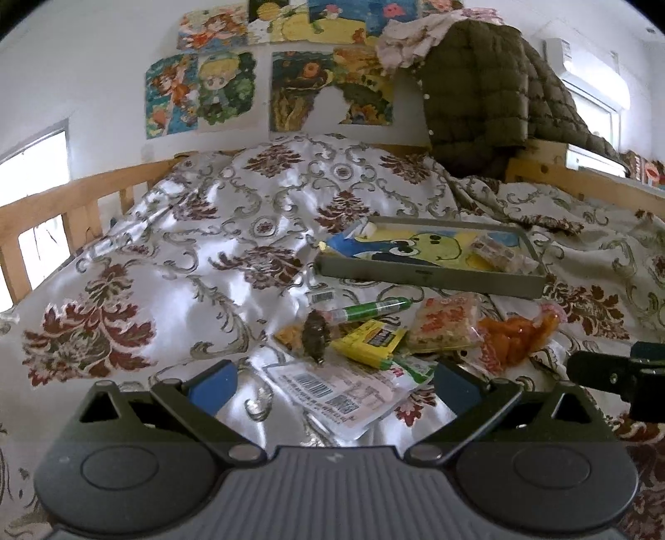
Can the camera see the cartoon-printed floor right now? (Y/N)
Y
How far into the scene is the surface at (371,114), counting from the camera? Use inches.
46.2 inches
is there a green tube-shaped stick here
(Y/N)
Y
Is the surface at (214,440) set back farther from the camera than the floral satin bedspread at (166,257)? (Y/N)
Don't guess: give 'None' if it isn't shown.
N
